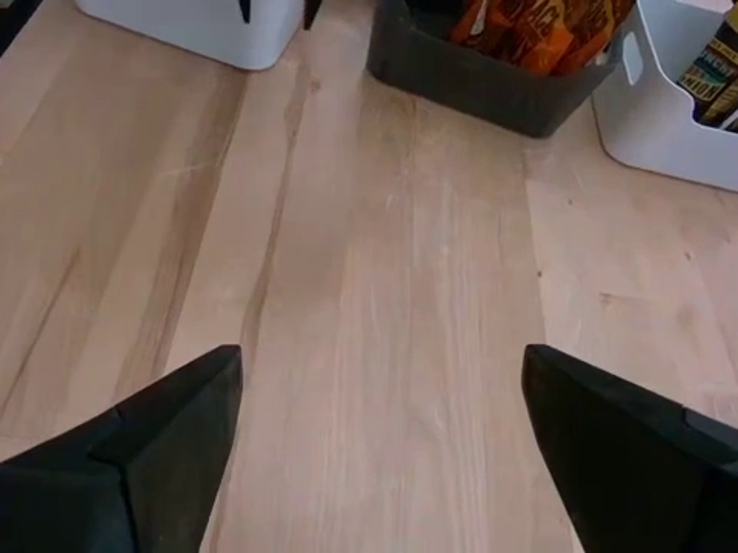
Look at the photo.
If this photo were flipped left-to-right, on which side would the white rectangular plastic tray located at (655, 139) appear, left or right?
left
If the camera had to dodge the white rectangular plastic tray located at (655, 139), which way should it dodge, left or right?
left
